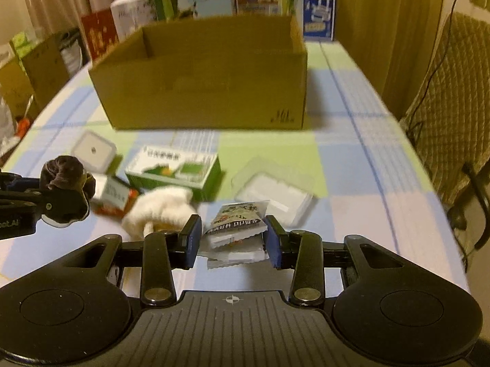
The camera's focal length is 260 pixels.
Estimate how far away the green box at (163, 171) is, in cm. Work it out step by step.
Physical size: about 12.6 cm
Opposite edges: (126, 166), (219, 179)
Size in the image = sqrt((219 - 126)^2 + (179 - 166)^2) = 94 px
Distance from the camera = focal length * physical size / size in the image = 260 * 12.6 / 94 = 34.9 cm
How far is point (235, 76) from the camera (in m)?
0.332
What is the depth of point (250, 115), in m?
0.378
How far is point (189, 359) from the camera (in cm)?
3.7
